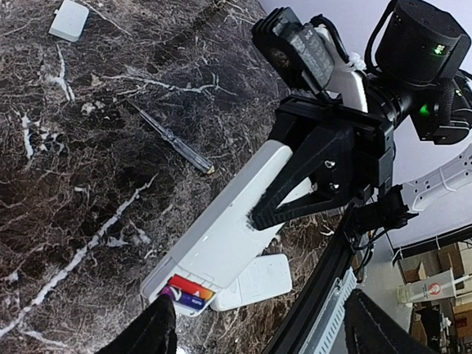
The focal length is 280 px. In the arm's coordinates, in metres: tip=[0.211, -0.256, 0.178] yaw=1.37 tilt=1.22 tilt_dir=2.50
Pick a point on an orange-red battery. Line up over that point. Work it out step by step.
Orange-red battery: pixel (178, 282)
Spot straight below the gripper: (104, 304)
Gap right in the image ≈ 0.019 m
Gap up in the image ≈ 0.019 m
Image right, in the arm's axes = (cos(yaw), sin(yaw)) = (cos(1.37), sin(1.37)) = (0.199, 0.980)
Image up, in the arm's axes = (-sin(yaw), cos(yaw)) = (-0.980, 0.199)
Move = gap right × image right + gap up × image up = 0.019 × (0.199, 0.980) + 0.019 × (-0.980, 0.199) = (-0.015, 0.022) m
Goal = tip + move = (0.211, -0.256) + (-0.015, 0.022) = (0.196, -0.234) m
Distance to move = √((-0.015)² + 0.022²) = 0.027 m
Lined up before the move (within 0.02 m)? 0.027 ≥ 0.02, so no
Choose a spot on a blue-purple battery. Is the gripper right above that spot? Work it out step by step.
Blue-purple battery: pixel (191, 301)
Spot straight below the gripper: (104, 304)
Gap right in the image ≈ 0.036 m
Gap up in the image ≈ 0.009 m
Image right, in the arm's axes = (cos(yaw), sin(yaw)) = (cos(1.37), sin(1.37)) = (0.199, 0.980)
Image up, in the arm's axes = (-sin(yaw), cos(yaw)) = (-0.980, 0.199)
Move = gap right × image right + gap up × image up = 0.036 × (0.199, 0.980) + 0.009 × (-0.980, 0.199) = (-0.002, 0.037) m
Goal = tip + move = (0.211, -0.256) + (-0.002, 0.037) = (0.209, -0.219) m
Distance to move = √((-0.002)² + 0.037²) = 0.037 m
Lined up (within 0.02 m)? 0.037 ≥ 0.02, so no
